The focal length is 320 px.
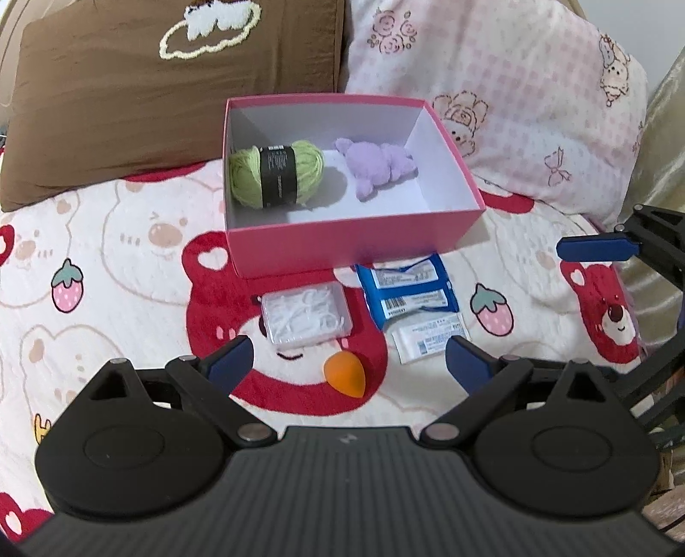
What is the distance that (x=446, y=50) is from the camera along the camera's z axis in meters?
0.371

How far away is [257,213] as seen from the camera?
0.401m

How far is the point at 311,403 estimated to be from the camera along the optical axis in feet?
1.015

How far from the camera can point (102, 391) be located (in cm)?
6.9

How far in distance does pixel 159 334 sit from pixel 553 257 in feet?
1.933

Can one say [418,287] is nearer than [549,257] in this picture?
Yes

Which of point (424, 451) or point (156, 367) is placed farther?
point (156, 367)

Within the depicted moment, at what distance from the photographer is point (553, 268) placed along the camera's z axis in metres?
0.454

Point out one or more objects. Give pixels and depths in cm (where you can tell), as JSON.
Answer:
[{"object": "clear case", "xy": [304, 315]}, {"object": "white sachet", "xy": [428, 339], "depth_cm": 35.2}, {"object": "yarn", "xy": [276, 173], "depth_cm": 35.7}, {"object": "purple plush", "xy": [379, 165], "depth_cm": 43.1}, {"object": "orange sponge", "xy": [344, 376], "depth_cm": 30.7}, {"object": "pink box", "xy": [342, 241], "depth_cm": 33.4}]

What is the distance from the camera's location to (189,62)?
0.327 meters

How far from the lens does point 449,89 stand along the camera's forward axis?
418mm

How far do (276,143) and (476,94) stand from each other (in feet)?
1.036

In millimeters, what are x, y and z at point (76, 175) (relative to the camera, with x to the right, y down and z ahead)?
(-414, -141, 350)

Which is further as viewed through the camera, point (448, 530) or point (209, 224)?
point (209, 224)

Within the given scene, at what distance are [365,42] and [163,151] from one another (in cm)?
33.1

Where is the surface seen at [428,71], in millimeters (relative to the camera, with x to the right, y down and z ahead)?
(123, -286, 397)

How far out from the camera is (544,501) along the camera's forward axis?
0.035 metres

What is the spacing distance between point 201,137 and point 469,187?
36.3 centimetres
